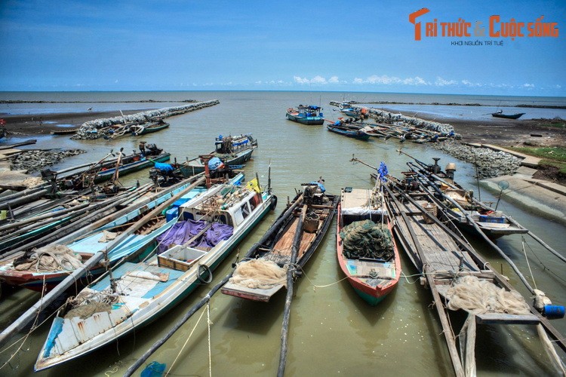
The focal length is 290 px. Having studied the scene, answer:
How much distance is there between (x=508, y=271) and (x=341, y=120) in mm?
45056

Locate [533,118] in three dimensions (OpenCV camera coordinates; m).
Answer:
(67.91, -18.89, 78.06)

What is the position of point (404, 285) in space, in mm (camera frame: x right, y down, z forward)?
(4914, 3934, 11703)

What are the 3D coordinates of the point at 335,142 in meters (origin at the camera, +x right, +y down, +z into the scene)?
(7.80, -6.79, 42.91)

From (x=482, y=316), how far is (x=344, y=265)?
174 inches

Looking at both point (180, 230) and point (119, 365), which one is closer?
point (119, 365)

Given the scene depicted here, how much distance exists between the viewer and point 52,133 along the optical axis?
48812 mm

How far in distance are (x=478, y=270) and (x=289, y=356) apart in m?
7.43

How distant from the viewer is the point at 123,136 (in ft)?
152

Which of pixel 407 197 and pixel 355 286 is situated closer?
pixel 355 286

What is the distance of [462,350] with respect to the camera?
7484 mm

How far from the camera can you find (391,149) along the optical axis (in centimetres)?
3938

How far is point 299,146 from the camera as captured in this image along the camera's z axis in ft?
130

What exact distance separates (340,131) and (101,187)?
3737 cm

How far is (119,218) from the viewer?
13562mm

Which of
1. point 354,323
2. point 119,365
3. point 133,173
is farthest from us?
point 133,173

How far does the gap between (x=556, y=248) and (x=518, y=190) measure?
9.38 meters

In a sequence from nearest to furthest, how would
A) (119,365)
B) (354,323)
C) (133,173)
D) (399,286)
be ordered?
1. (119,365)
2. (354,323)
3. (399,286)
4. (133,173)

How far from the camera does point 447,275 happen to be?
1024 cm

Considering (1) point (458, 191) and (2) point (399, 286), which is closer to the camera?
(2) point (399, 286)

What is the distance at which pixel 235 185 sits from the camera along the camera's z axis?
1822 cm

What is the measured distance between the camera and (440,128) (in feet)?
165

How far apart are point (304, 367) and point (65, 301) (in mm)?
8174
